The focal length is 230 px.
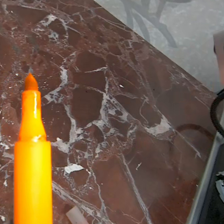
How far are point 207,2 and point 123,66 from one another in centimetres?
25.1

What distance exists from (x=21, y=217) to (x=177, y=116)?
0.433 m

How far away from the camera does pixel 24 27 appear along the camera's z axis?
41.4 centimetres

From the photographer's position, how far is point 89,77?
0.427 m

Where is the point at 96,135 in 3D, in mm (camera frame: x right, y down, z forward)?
(-26, 32, 358)

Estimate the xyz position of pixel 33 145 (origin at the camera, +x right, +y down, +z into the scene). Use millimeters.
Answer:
(-29, 12, 85)

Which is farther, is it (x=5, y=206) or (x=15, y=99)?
(x=15, y=99)

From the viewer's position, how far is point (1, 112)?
289mm

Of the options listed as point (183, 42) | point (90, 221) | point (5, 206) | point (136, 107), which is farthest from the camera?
point (183, 42)

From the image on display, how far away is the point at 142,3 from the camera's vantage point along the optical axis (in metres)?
0.654

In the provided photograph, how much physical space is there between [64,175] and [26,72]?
167 mm

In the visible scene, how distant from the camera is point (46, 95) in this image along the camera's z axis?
13.75 inches

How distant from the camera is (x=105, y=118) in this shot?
387mm

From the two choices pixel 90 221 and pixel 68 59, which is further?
pixel 68 59

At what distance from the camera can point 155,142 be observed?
0.416 meters

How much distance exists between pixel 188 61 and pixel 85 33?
298 millimetres

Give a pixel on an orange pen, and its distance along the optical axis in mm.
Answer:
[32,163], 84 mm

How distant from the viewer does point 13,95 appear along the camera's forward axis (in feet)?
1.035
